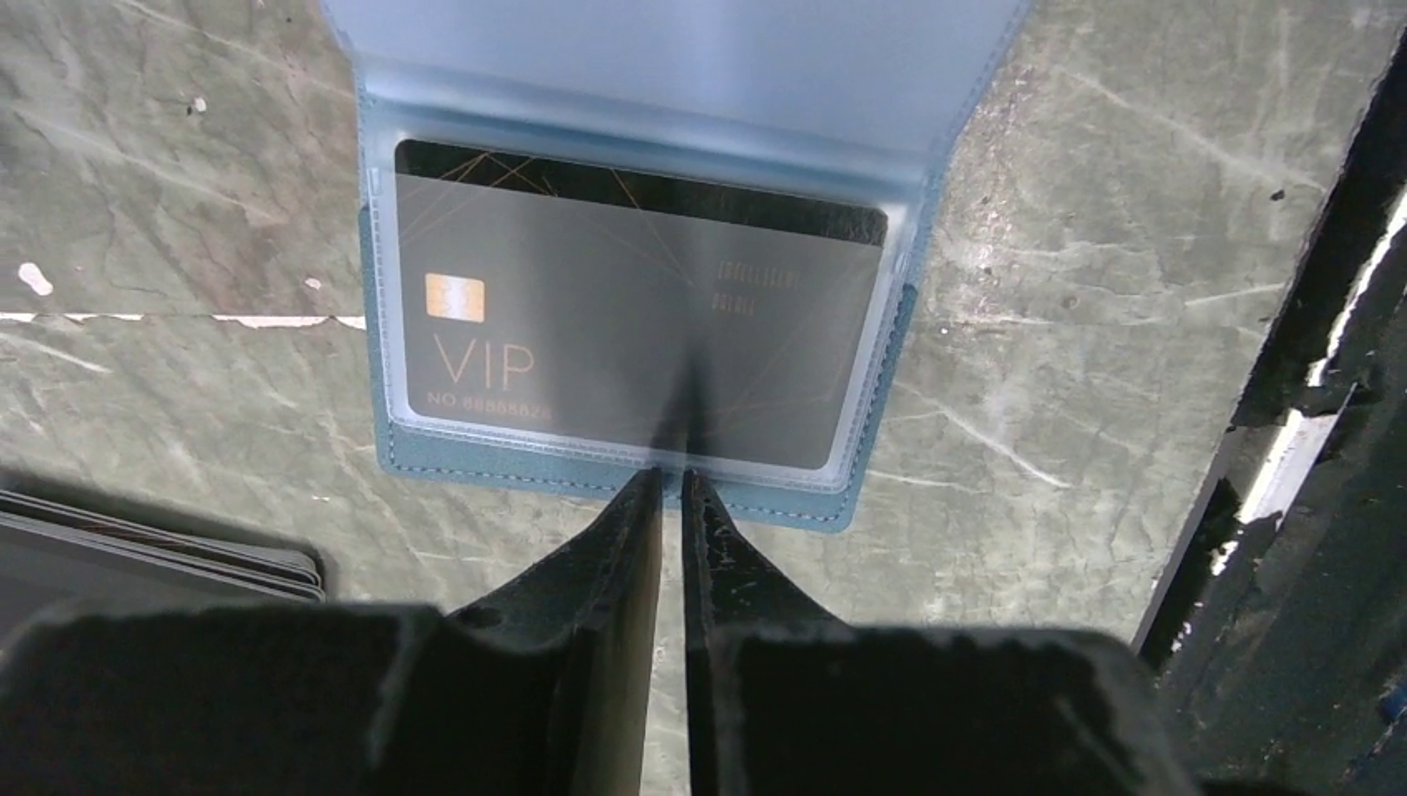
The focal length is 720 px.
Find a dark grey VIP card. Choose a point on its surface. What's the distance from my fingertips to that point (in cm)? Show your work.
Where the fingertips would meet: at (672, 486), depth ≈ 14.9 cm
Dark grey VIP card: at (637, 305), depth ≈ 13.1 cm
Forward = object depth - fingertip depth = 13.1 - 14.9 = -1.8 cm
Right of the fingertips ≈ -0.6 cm
Down from the fingertips ≈ -3.5 cm
Total distance = sqrt(forward^2 + right^2 + down^2) = sqrt((-1.8)^2 + (-0.6)^2 + (-3.5)^2) = 4.0 cm
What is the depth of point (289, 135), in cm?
13.2
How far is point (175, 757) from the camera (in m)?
0.030
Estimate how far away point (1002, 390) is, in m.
0.152
